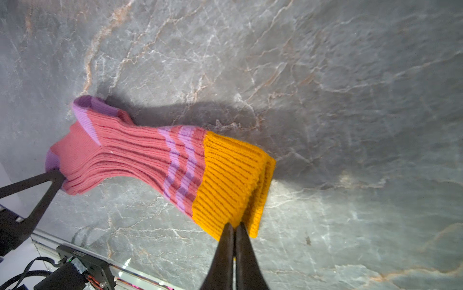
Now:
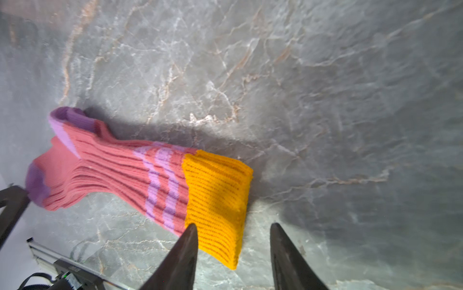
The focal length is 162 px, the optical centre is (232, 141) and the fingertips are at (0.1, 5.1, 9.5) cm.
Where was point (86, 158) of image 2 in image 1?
[107, 144]
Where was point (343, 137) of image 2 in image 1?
[351, 151]
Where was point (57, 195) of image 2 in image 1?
[73, 181]
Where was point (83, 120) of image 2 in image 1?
[107, 109]
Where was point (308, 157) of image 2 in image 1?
[320, 164]
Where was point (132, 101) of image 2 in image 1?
[158, 103]
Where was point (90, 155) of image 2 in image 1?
[113, 140]
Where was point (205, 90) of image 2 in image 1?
[233, 101]
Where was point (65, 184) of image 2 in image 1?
[82, 171]
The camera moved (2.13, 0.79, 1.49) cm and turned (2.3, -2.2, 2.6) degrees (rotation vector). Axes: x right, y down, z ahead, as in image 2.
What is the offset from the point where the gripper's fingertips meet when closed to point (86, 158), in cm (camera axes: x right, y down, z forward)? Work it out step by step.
Same point in image 1: (107, 144)
Lens distortion: small
Without the rotation = (107, 144) rotated by (-2.3, 2.2, -2.6) degrees = (117, 156)
Disparity in x = 117 - 86 = 31 px
Pixels from centre = 117 - 232 = -115 px
Depth = (focal length * move right - pixels from centre * move ahead) / disparity = (162 * 2.13 - (-115) * 1.49) / 31 = (345.06 - (-171.35)) / 31 = 516.41 / 31 = 16.7 cm
Right of the camera = (x - centre x) * depth / focal length = (86 - 232) * 16.7 / 162 = -15.1 cm
Down from the camera = (y - centre y) * depth / focal length = (158 - 141) * 16.7 / 162 = 1.8 cm
Offset = (right, down, depth) - fingertips = (-15.1, 1.8, 16.7) - (0.1, 5.1, 9.5) = (-15.2, -3.3, 7.2) cm
Is that point where the fingertips would close? no
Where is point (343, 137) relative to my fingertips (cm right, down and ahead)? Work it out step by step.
Same point in image 1: (351, 151)
Lens distortion: small
Without the rotation = (351, 151) rotated by (-2.3, 2.2, -2.6) degrees = (362, 152)
Disparity in x = 362 - 343 = 19 px
Pixels from centre = 362 - 232 = 130 px
Depth = (focal length * move right - pixels from centre * move ahead) / disparity = (162 * 2.13 - 130 * 1.49) / 19 = (345.06 - 193.7) / 19 = 151.36 / 19 = 8.0 cm
Right of the camera = (x - centre x) * depth / focal length = (343 - 232) * 8.0 / 162 = 5.5 cm
Down from the camera = (y - centre y) * depth / focal length = (137 - 141) * 8.0 / 162 = -0.2 cm
Offset = (right, down, depth) - fingertips = (5.5, -0.2, 8.0) - (0.1, 5.1, 9.5) = (5.4, -5.3, -1.5) cm
Is that point where the fingertips would close? no
